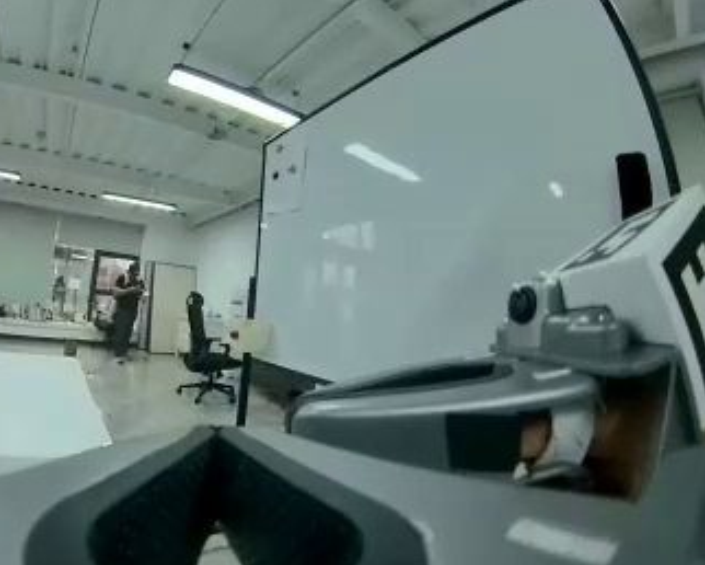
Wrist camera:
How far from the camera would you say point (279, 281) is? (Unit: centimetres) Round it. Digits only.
110
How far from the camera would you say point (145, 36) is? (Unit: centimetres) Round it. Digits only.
160
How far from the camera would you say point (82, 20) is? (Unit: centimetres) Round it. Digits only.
129
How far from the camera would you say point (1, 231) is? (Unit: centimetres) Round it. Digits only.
289
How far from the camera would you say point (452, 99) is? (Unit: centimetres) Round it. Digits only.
75
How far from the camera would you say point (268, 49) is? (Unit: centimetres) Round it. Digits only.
199
